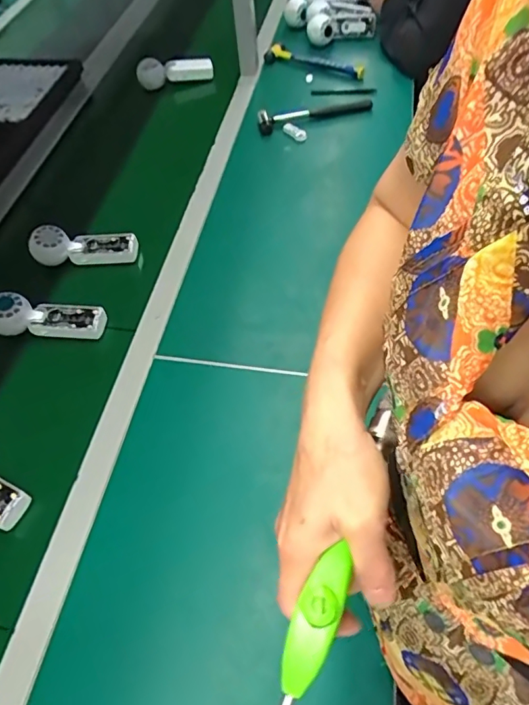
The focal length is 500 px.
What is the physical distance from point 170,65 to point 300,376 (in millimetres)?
921

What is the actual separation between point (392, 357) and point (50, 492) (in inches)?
20.55

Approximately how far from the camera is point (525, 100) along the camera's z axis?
206 millimetres

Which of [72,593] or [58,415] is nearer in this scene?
[72,593]

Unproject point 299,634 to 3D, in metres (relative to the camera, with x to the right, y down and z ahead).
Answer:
(0.017, 0.142, 0.254)

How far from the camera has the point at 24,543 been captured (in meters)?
0.60

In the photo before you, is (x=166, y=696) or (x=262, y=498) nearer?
(x=166, y=696)

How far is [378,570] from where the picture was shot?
0.27m

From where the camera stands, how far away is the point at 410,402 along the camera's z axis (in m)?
0.25

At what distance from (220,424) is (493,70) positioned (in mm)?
521

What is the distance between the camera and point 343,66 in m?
1.17

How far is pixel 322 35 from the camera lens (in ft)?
3.99

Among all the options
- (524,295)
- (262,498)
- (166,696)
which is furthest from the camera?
(262,498)

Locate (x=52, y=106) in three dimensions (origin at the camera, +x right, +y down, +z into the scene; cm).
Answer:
(-50.2, -58.5, 116.8)

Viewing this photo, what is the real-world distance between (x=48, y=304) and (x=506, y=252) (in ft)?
2.30

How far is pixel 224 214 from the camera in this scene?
896 mm

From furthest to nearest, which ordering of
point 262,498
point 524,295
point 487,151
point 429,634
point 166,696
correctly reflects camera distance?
1. point 262,498
2. point 166,696
3. point 429,634
4. point 487,151
5. point 524,295

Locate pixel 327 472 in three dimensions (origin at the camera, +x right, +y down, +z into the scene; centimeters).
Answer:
(3.4, 6.5, 27.3)

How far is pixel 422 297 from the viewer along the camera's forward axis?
0.797ft

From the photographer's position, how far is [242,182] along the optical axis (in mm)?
950

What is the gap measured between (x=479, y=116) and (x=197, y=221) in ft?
2.34

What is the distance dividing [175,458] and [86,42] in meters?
2.17

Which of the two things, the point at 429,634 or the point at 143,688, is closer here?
the point at 429,634
